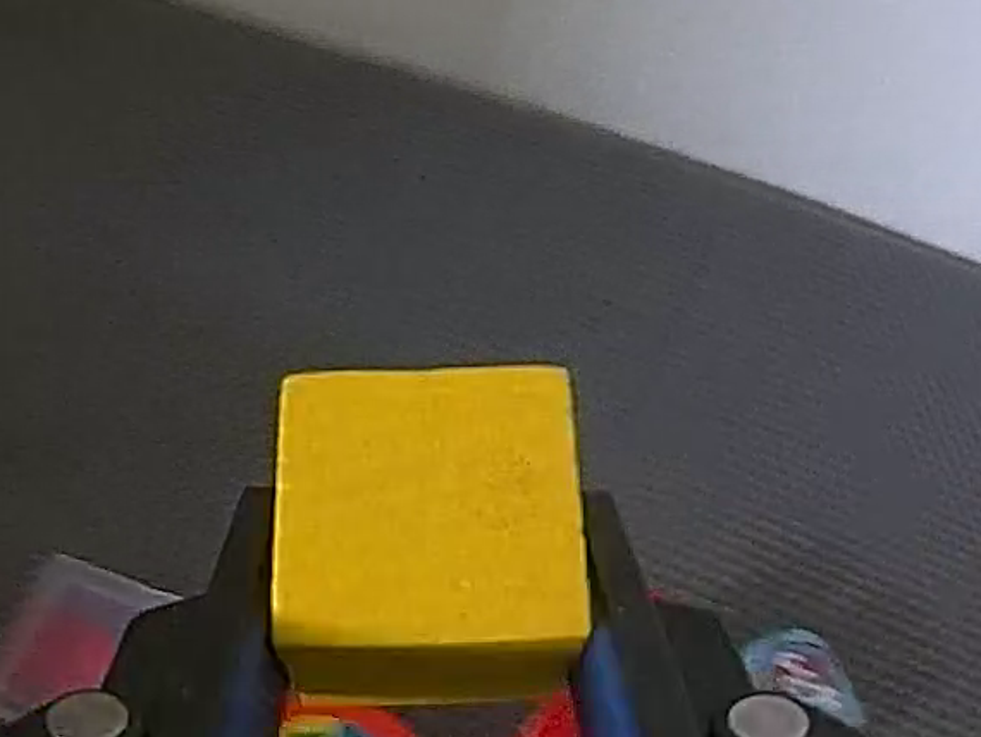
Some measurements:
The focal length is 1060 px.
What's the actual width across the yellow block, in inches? 1.2 inches
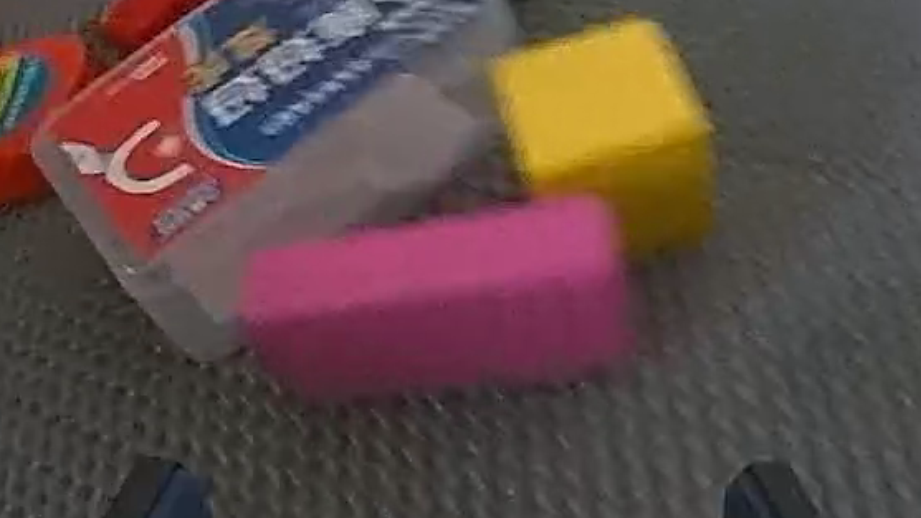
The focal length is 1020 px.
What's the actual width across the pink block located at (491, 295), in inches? 1.0 inches
